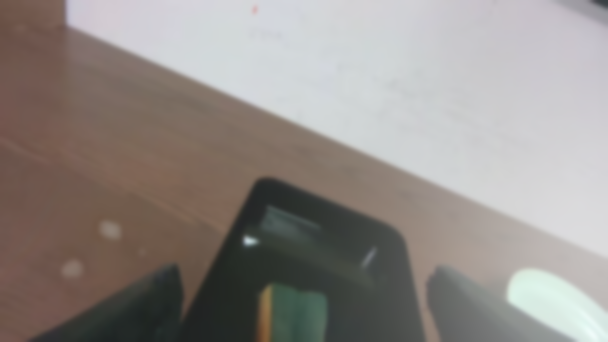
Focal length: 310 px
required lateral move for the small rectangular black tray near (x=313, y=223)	right
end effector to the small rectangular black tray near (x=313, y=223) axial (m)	0.236
